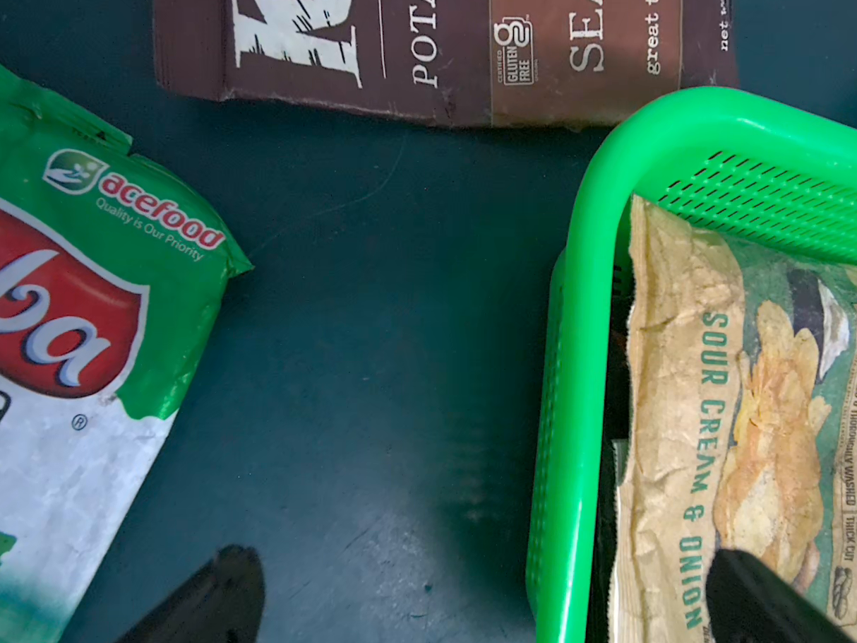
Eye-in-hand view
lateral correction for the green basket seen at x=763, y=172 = right
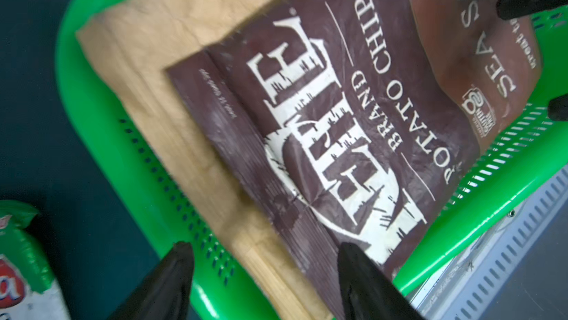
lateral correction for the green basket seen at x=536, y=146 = right
